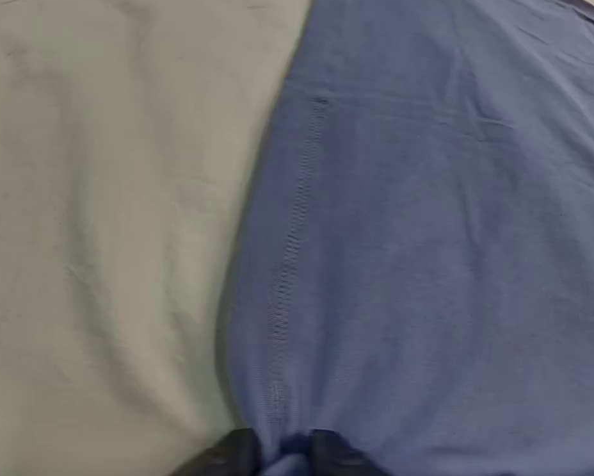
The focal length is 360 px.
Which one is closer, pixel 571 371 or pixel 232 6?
pixel 571 371

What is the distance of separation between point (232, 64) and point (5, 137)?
0.129 m

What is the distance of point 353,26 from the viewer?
0.192 meters

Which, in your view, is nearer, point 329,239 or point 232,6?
point 329,239

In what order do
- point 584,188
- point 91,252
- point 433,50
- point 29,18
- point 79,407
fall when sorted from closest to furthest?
point 79,407
point 91,252
point 584,188
point 433,50
point 29,18

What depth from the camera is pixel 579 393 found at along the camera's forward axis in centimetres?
11.5

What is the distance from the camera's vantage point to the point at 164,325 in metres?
0.114

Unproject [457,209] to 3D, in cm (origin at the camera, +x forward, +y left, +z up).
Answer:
(14.1, -6.6, 1.3)

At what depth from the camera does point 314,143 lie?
15.0 centimetres

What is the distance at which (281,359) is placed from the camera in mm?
114

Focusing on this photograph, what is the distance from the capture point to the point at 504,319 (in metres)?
0.125

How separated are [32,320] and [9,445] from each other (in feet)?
0.164

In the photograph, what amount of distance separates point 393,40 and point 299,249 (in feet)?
0.469

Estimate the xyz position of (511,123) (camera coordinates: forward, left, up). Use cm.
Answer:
(16.1, -10.8, 6.1)

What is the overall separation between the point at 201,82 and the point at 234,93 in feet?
0.063

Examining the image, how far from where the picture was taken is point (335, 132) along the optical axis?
153 millimetres

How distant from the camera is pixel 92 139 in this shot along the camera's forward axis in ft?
0.487

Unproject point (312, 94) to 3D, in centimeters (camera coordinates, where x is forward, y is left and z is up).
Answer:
(16.3, -0.7, 6.7)

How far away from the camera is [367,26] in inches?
7.62

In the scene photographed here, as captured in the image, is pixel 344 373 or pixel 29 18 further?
pixel 29 18

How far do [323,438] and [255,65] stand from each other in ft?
0.550

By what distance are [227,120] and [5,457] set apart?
0.546 feet

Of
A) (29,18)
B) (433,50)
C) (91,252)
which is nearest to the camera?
(91,252)
